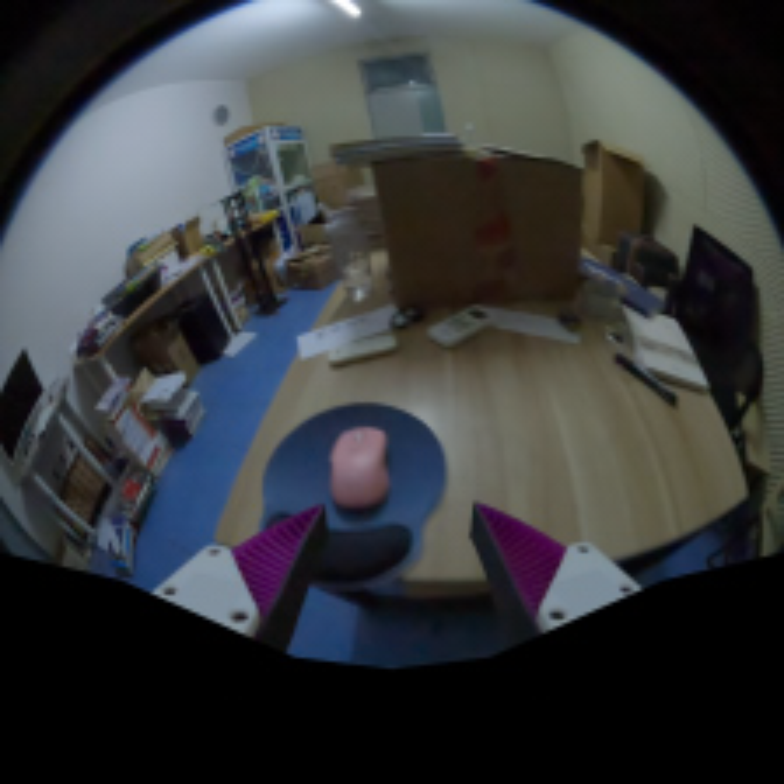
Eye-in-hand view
Which vertical direction in the frame gets the pink mouse over to the large cardboard box at pixel (460, 225)?
Up.
Is the pink mouse too wide for the jaws at an opening of 1in?
Yep.
Which is it for the pink mouse to reach the large cardboard box at pixel (460, 225): farther from the camera, or closer to it?
Farther.
